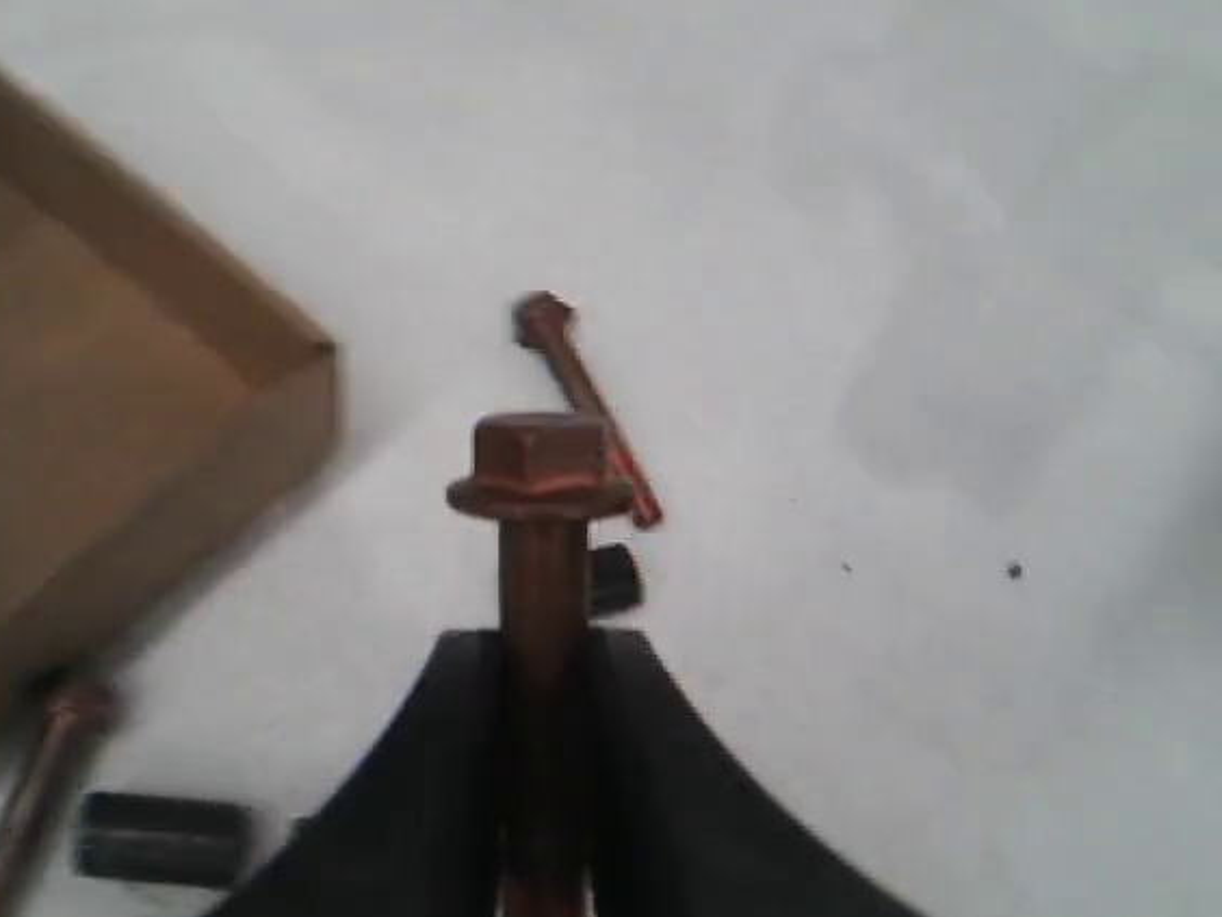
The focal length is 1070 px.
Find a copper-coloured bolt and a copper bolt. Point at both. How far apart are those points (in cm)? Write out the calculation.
Copper-coloured bolt: pixel (540, 480), depth ~ 10.1 cm
Copper bolt: pixel (540, 313), depth ~ 33.0 cm
Gap across the image ~ 3.8 cm
Depth gap = 33.0 - 10.1 = 22.9 cm
Total distance = sqrt(gap across the image**2 + depth gap**2) = sqrt(3.8**2 + 22.9**2) = 23.2 cm
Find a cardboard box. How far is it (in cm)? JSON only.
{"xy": [79, 397], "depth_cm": 29.7}
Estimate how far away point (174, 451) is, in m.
0.295
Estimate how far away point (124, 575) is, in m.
0.244
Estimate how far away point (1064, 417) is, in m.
0.366
